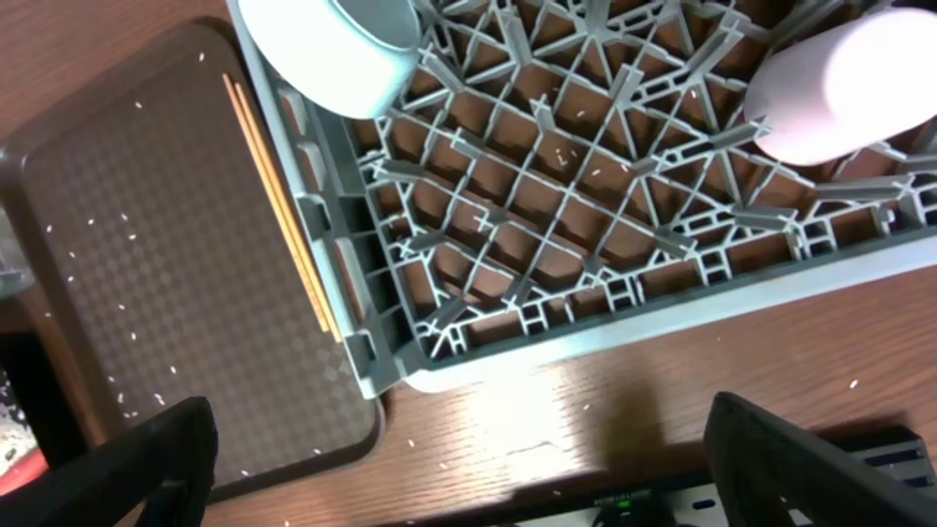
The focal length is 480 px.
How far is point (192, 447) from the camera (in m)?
0.084
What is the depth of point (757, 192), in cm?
31.8
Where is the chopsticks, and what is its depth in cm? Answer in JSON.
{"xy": [280, 207], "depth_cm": 41.0}
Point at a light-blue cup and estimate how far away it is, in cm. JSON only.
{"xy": [334, 51], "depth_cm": 27.0}
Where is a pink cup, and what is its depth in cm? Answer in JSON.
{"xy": [849, 91], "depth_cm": 22.5}
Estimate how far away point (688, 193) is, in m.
0.330
